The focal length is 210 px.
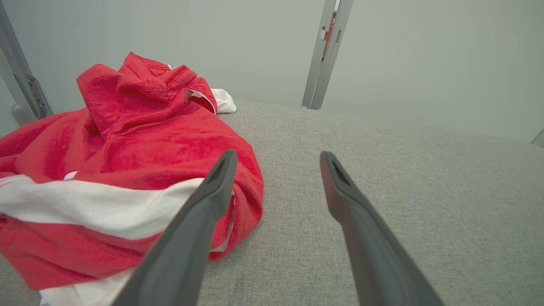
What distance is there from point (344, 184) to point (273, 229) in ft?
0.442

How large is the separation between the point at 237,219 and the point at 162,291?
0.103 metres

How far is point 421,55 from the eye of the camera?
648mm

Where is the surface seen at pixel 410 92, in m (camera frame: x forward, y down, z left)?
(0.722, -0.190, -0.488)

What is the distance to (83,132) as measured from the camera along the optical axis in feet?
0.644

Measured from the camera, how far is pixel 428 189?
0.878 ft

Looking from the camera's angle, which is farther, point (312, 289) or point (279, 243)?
point (279, 243)

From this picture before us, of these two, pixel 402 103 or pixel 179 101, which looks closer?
pixel 179 101

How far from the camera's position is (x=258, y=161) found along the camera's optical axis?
27.0 centimetres

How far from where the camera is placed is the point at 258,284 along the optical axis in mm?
162

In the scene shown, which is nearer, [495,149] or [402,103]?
[495,149]

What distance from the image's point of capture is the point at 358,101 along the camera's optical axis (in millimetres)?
747

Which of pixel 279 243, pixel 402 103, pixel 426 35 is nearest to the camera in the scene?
pixel 279 243

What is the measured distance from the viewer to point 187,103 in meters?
0.291

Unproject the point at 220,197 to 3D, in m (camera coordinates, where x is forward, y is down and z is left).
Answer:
(0.079, 0.020, 0.020)

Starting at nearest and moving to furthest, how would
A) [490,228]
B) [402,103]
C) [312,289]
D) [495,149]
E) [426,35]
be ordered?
1. [312,289]
2. [490,228]
3. [495,149]
4. [426,35]
5. [402,103]

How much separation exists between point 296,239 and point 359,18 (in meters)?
0.654

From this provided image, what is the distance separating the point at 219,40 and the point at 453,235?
2.288 feet

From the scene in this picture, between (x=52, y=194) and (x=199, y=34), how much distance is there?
642 millimetres

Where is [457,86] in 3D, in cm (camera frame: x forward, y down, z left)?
(70.2, -21.0, -65.0)

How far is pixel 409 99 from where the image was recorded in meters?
0.737

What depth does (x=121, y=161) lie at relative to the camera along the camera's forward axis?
0.606ft

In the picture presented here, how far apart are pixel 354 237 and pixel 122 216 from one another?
0.127 meters
